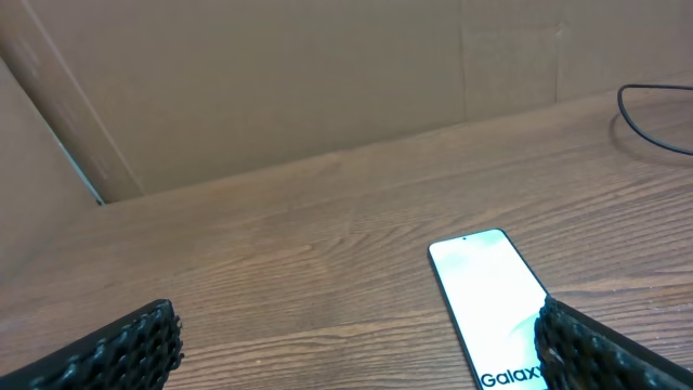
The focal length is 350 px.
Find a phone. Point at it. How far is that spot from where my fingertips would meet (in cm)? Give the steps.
Where the fingertips would meet: at (343, 320), depth ≈ 9.5 cm
Phone: at (494, 291), depth ≈ 28.2 cm
Forward = object depth − fingertip depth = 28.2 − 9.5 = 18.7 cm
Right of the fingertips ≈ 11.9 cm
Down from the fingertips ≈ 4.4 cm
Straight-line distance = √(forward² + right² + down²) = √(18.7² + 11.9² + 4.4²) = 22.6 cm
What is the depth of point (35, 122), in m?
0.65
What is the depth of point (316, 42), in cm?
55.6
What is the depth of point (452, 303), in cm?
28.3
